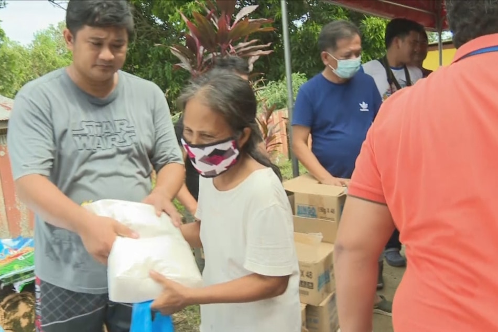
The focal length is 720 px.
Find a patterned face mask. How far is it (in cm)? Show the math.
Location: (213, 156)
Edges: (188, 157), (239, 156)
Apparent size = sqrt((239 - 188)^2 + (157 - 156)^2) = 51 px
True size ≈ 16.6 cm
Distance from the camera = focal length * true size / apparent size = 720 * 16.6 / 51 = 234.4 cm
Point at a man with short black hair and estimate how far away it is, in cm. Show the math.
Location: (336, 114)
Edges: (332, 22), (376, 311)
Apparent size = sqrt((376 - 332)^2 + (311 - 22)^2) = 292 px
True size ≈ 144.1 cm
Distance from the camera = focal length * true size / apparent size = 720 * 144.1 / 292 = 355.3 cm
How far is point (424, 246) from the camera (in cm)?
197.8
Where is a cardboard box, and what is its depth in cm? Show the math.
Location: (314, 267)
Edges: (311, 234), (317, 304)
Apparent size = sqrt((317 - 311)^2 + (304 - 234)^2) = 70 px
True size ≈ 33.1 cm
Distance from the camera = focal length * true size / apparent size = 720 * 33.1 / 70 = 340.5 cm
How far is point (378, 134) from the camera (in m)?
2.003
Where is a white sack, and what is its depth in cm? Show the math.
Location: (144, 253)
Edges: (110, 199), (187, 286)
Apparent size = sqrt((187 - 110)^2 + (286 - 199)^2) = 116 px
True size ≈ 36.2 cm
Distance from the camera = focal length * true size / apparent size = 720 * 36.2 / 116 = 224.7 cm
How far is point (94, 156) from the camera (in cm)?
238.7
